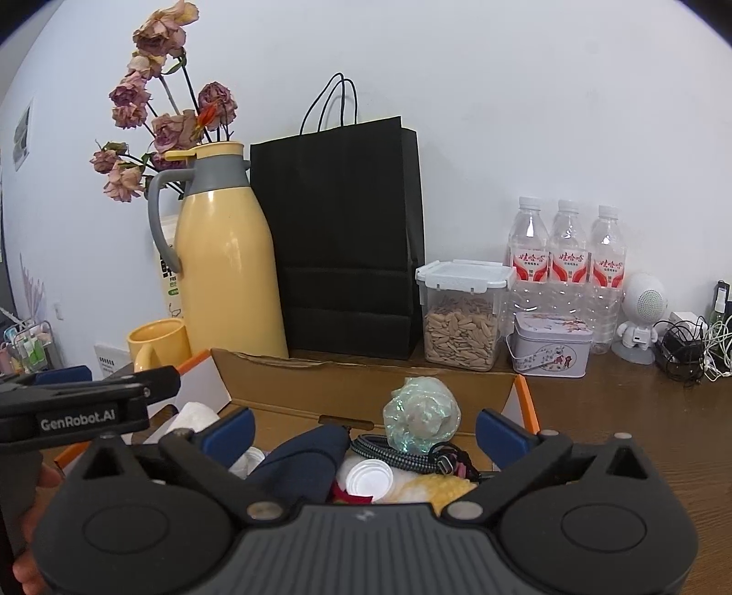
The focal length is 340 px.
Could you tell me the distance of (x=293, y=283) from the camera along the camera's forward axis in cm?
50.1

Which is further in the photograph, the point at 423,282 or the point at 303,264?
the point at 303,264

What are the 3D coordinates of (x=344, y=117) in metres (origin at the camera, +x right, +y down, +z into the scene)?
(-0.036, -0.352, 0.484)

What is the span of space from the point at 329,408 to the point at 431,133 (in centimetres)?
42.4

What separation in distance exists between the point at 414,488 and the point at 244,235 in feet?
1.090

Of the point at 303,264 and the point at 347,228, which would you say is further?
the point at 303,264

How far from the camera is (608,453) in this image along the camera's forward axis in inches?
2.67

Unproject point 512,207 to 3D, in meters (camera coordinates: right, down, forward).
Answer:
(0.221, -0.187, 0.460)

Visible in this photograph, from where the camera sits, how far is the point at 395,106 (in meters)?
0.456

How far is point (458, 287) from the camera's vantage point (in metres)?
0.388

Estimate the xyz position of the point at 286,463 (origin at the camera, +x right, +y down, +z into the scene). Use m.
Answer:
(-0.049, 0.081, 0.192)

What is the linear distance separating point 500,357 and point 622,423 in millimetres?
196

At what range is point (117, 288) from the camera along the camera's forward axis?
838 millimetres

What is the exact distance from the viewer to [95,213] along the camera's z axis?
0.776 m

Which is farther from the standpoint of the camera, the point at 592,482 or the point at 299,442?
the point at 299,442

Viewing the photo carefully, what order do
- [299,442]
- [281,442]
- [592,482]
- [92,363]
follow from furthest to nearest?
[92,363] → [281,442] → [299,442] → [592,482]

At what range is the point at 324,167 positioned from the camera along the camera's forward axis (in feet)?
1.399

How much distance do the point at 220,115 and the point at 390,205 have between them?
257mm

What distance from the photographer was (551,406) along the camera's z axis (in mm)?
336

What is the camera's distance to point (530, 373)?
40.0cm

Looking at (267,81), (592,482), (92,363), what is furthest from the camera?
(92,363)

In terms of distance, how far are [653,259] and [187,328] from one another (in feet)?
2.339

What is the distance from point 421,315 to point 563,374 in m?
0.215
